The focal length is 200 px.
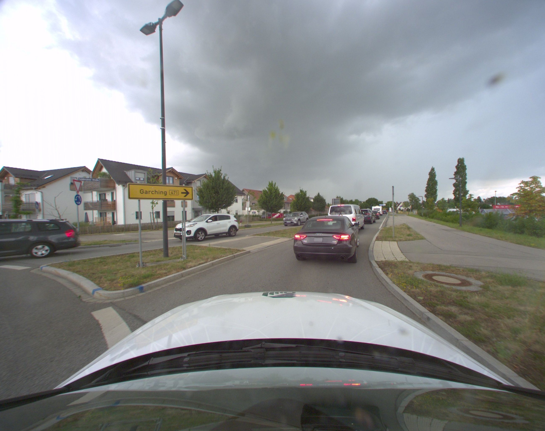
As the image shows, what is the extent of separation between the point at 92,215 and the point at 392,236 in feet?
141

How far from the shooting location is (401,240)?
31.3 ft

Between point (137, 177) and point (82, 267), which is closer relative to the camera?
point (82, 267)

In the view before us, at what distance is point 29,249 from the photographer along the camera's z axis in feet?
25.2

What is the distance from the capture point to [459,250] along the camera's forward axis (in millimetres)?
6939

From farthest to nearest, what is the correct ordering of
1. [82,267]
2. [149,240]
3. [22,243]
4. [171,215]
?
[171,215] > [149,240] > [22,243] > [82,267]

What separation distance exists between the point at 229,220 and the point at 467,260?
12265 mm

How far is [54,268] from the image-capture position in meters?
5.86

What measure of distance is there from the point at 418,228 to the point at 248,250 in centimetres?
1374

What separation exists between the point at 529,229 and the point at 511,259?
40.5 feet

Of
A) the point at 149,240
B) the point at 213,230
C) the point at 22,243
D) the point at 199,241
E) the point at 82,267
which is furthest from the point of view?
the point at 149,240

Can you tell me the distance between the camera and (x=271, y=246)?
9612mm

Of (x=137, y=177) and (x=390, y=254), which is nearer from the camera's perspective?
(x=390, y=254)

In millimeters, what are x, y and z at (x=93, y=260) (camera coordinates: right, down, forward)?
(-6220, 1551, 6924)

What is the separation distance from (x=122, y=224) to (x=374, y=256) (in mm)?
32149

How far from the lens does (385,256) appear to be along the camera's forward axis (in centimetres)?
645

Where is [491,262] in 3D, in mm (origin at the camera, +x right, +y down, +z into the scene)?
(5593, 1240, 5306)

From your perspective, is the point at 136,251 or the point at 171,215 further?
the point at 171,215

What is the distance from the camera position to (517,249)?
7225mm

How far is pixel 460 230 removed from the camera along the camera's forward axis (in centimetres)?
1418

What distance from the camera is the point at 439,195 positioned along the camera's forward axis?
66.4 metres

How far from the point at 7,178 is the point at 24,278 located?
44.8m

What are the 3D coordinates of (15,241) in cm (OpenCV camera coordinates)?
(-958, 97, 750)
